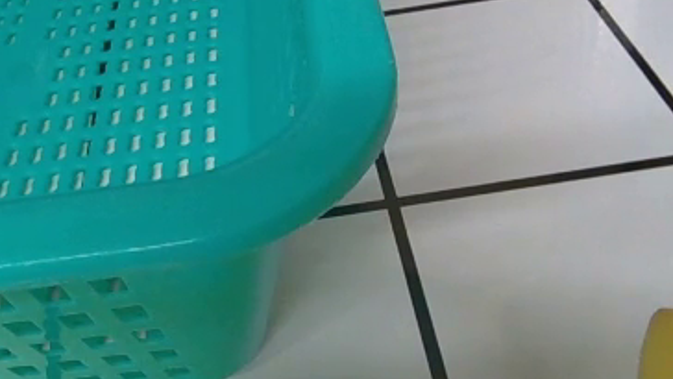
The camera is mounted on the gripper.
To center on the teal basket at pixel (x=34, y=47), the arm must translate left.
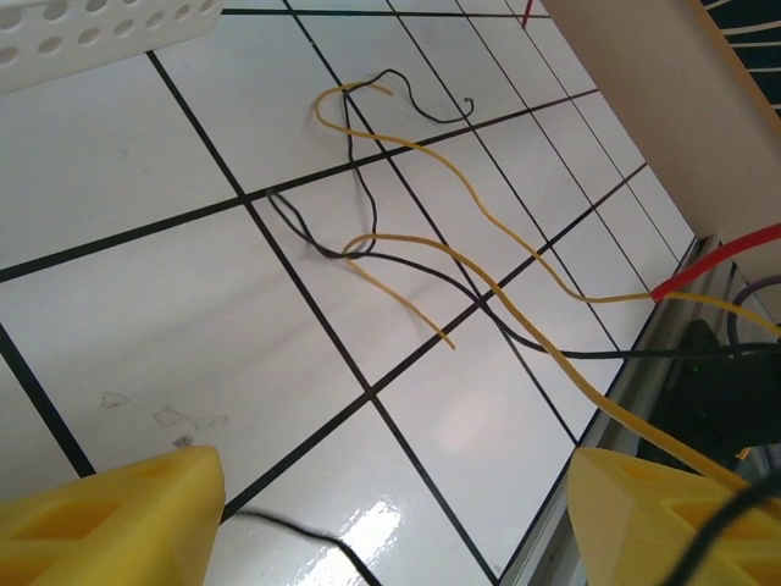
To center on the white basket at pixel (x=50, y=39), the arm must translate left.
